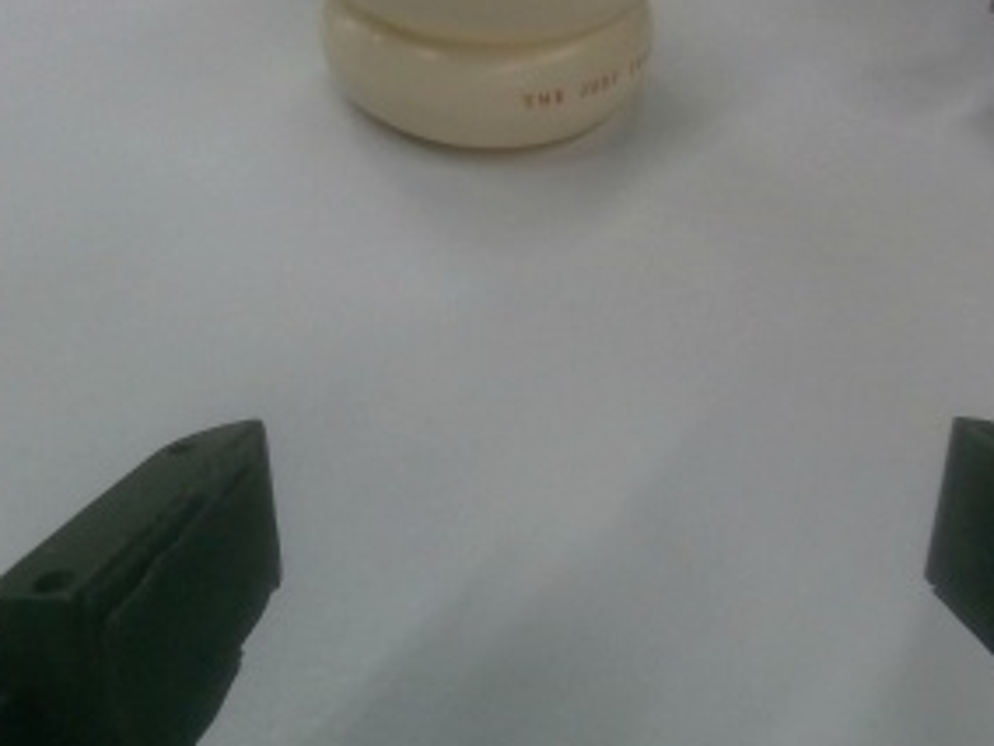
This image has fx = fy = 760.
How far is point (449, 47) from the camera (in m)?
0.200
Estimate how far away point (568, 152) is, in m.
0.231
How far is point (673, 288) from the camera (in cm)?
19.7
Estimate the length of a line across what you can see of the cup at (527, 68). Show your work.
Real span ≈ 9.2 cm
Endpoints: (330, 68), (642, 68)
Span in the image = 642 − 330 = 312 px
